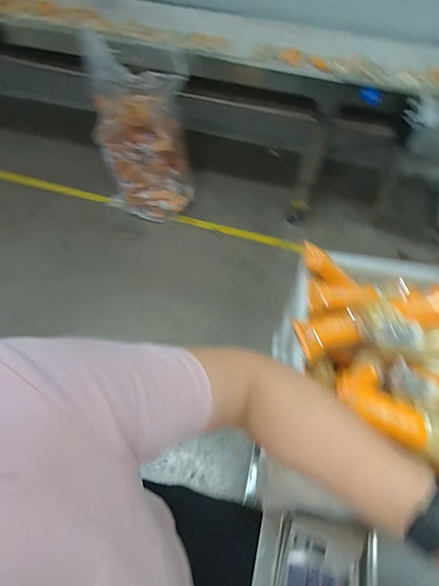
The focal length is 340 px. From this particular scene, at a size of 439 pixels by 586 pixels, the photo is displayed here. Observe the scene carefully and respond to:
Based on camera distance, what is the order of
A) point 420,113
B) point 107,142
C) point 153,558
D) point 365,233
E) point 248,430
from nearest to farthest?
point 153,558
point 248,430
point 420,113
point 107,142
point 365,233

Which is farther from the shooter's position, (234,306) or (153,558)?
(234,306)

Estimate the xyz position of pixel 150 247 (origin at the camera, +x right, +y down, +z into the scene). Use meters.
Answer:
(-0.321, -0.212, 1.577)

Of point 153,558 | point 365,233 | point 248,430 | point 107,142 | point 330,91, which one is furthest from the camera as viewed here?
point 365,233

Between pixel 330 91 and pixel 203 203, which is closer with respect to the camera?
pixel 330 91

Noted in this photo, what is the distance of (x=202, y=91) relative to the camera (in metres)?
1.373

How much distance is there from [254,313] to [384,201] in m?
0.807

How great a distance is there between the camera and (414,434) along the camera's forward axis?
1.104 feet

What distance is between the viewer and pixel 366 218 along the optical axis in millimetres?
1617

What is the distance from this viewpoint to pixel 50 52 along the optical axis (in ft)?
4.222

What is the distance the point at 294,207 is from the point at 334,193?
0.781 ft

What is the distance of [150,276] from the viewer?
1532 mm

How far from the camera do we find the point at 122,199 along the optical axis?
162.9 centimetres

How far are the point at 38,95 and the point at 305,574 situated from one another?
2.469m

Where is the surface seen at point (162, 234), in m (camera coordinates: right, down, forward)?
(-0.274, -0.279, 1.611)

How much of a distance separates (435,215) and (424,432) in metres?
1.737

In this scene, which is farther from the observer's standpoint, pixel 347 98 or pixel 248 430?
pixel 347 98

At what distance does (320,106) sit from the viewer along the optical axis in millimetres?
1353

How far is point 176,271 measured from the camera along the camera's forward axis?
1.531 meters

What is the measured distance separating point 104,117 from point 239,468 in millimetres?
1513

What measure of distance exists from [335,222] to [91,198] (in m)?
1.239

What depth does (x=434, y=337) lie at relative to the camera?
37.1 centimetres

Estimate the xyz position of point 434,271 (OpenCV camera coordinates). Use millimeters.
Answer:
(299, -31, 470)
